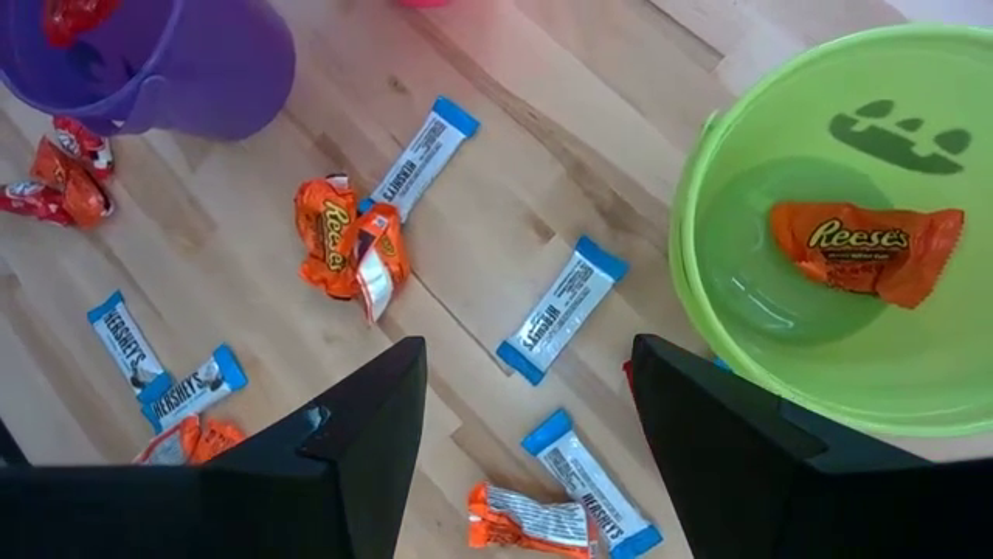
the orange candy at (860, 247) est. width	4.5 cm
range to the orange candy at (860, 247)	25.8 cm
